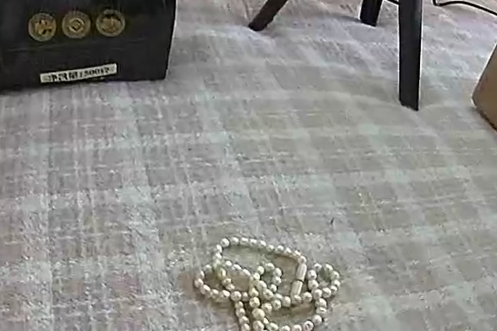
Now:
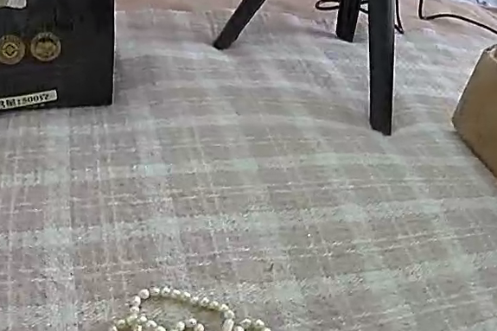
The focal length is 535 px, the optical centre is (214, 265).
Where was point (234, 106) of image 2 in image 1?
[281, 82]
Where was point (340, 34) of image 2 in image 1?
[363, 18]
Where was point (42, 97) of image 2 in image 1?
[103, 70]
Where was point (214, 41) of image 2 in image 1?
[250, 23]
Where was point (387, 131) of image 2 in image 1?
[416, 107]
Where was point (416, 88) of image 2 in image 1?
[437, 69]
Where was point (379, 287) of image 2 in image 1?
[423, 239]
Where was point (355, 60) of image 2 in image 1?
[381, 42]
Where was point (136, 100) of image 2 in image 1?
[189, 75]
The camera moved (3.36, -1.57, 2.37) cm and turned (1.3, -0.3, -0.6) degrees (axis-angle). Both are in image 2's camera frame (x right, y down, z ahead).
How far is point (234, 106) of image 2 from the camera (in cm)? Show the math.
Match in image 1: (281, 82)
Lens distortion: too large to triangulate
Depth by eye ≈ 30.9 cm
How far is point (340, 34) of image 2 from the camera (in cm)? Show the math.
Match in image 1: (363, 18)
Lens distortion: too large to triangulate
Depth by eye ≈ 40.5 cm
